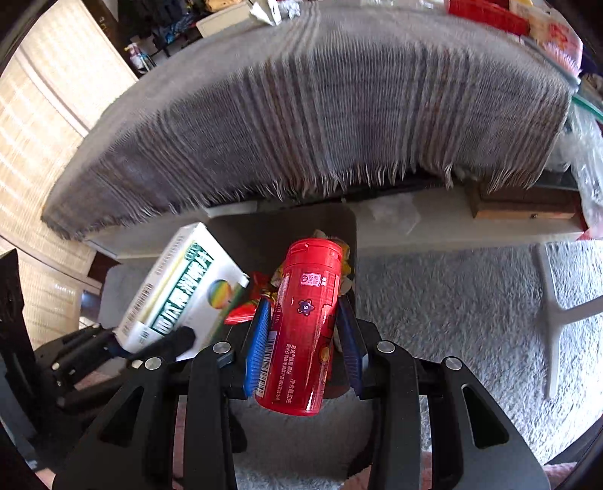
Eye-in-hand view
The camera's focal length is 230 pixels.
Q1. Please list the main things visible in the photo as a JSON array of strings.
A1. ["red cylindrical container", "white box with green lettering", "dark open bin", "grey striped fringed cloth", "grey carpet", "white metal leg", "clear plastic bag", "black gripper with blue tips"]

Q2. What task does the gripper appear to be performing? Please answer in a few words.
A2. Moving a red cylindrical container

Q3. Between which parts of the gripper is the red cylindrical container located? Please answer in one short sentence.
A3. The red cylindrical container is between the two blue-tipped jaws of the gripper.

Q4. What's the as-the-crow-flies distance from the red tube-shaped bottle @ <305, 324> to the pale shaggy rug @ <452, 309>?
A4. Approx. 38.5 centimeters.

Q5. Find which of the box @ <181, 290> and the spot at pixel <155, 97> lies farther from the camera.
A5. The spot at pixel <155, 97>.

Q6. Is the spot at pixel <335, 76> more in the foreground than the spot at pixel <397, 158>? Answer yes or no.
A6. Yes.

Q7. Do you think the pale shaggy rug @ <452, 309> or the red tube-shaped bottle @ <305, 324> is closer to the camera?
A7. The red tube-shaped bottle.

